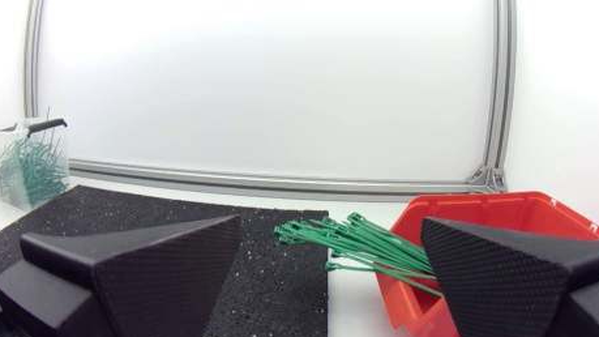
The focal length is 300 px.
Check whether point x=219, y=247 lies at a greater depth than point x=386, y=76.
No
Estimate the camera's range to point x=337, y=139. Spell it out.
Six hundred twenty-five millimetres
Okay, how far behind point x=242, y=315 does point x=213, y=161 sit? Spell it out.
Three hundred eighty-four millimetres
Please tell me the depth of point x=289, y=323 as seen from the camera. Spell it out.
Two hundred seventy-four millimetres
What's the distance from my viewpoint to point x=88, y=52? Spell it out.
Six hundred fifteen millimetres
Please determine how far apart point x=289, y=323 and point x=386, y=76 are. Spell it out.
Five hundred millimetres
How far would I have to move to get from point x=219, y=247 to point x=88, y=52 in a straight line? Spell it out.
Eight hundred thirty-seven millimetres
